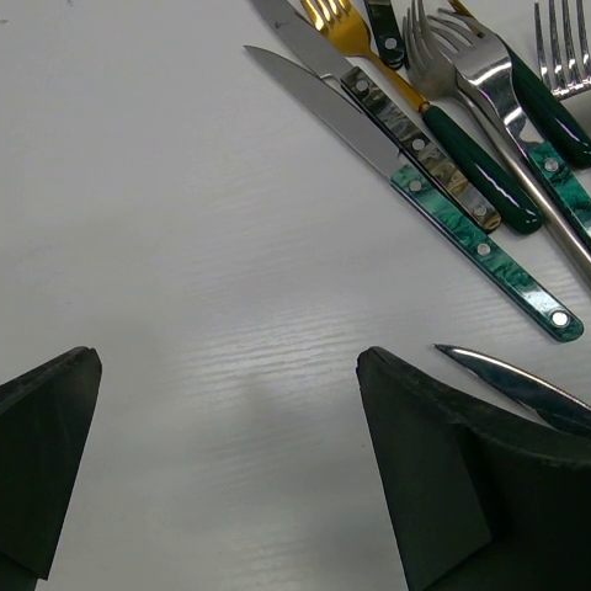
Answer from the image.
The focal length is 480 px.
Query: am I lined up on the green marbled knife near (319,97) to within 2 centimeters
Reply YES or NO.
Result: NO
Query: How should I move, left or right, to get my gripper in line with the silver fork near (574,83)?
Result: Right
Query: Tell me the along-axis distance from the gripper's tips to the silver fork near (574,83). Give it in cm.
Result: Roughly 14.9 centimeters
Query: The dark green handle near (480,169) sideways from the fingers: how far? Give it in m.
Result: 0.122 meters right
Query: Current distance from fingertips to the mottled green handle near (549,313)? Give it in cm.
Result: Roughly 16.4 centimeters
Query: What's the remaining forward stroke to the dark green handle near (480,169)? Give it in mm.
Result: Roughly 117 millimeters
